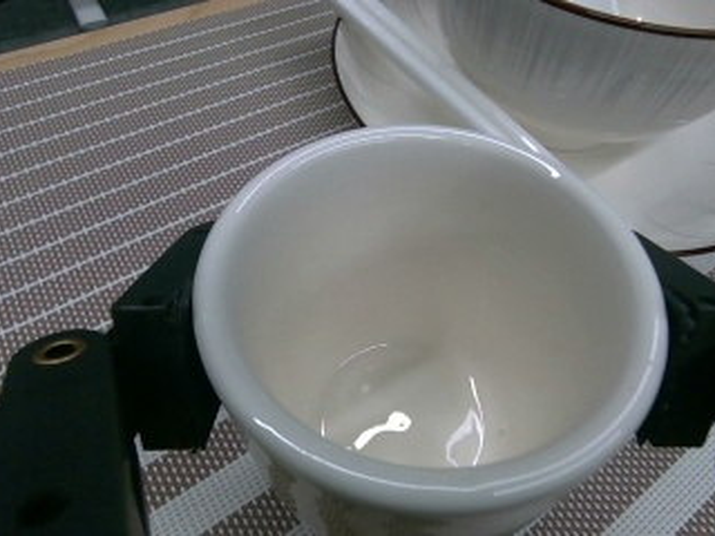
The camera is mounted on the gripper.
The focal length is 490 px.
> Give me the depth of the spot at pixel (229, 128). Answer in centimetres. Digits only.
20.1
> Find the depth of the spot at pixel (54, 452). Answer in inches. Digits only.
2.2
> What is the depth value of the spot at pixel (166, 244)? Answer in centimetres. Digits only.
16.9
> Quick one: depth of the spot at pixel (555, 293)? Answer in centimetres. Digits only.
9.3
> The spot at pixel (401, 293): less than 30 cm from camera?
yep
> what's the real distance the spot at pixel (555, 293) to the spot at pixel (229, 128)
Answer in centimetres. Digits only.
15.4
